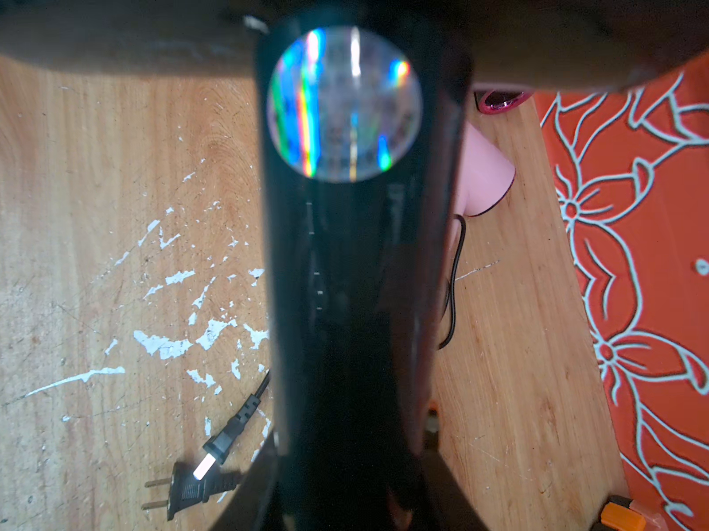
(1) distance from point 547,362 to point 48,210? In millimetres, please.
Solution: 568 mm
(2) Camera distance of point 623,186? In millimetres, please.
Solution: 473 mm
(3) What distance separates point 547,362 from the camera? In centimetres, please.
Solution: 43.6 cm
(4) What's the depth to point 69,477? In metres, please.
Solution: 0.188 m
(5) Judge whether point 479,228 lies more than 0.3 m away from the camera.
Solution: Yes
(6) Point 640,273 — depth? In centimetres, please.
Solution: 46.8 cm
